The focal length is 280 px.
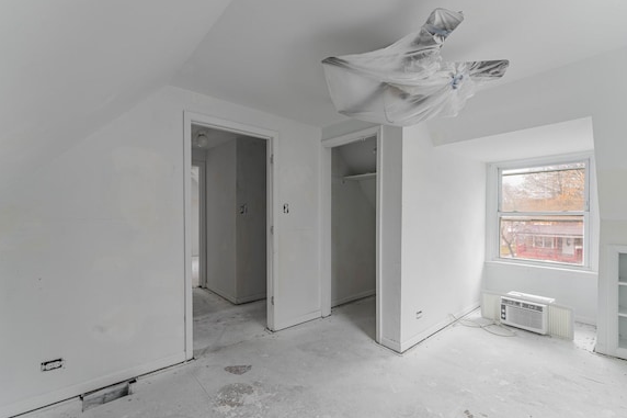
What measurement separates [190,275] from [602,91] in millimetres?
3261

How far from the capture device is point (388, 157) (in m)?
2.57

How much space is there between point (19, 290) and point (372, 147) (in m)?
3.36

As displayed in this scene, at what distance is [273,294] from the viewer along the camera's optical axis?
286cm

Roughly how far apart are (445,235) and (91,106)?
122 inches

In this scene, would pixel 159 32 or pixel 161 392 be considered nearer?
pixel 159 32

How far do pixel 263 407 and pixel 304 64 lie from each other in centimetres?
223

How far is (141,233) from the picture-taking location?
2.09 metres

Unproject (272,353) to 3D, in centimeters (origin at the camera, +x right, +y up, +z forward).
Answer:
(-36, -126, 240)

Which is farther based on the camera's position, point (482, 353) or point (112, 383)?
point (482, 353)

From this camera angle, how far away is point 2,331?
5.37ft

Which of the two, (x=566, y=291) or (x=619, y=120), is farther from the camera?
(x=566, y=291)

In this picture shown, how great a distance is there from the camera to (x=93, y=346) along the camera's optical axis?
1.89 meters

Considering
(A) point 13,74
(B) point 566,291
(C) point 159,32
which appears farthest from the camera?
(B) point 566,291

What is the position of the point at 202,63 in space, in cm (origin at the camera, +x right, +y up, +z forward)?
(-74, 97, 188)

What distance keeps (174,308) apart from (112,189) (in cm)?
102

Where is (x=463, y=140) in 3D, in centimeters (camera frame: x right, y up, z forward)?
(141, 64, 265)

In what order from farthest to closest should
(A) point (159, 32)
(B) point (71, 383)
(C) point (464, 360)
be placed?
(C) point (464, 360) → (B) point (71, 383) → (A) point (159, 32)

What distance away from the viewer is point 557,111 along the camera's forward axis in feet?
6.83

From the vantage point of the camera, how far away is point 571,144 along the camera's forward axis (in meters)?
2.73

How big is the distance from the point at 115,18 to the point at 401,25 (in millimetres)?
1304

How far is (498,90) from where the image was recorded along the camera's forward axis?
2.21 m

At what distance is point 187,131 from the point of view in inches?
90.7
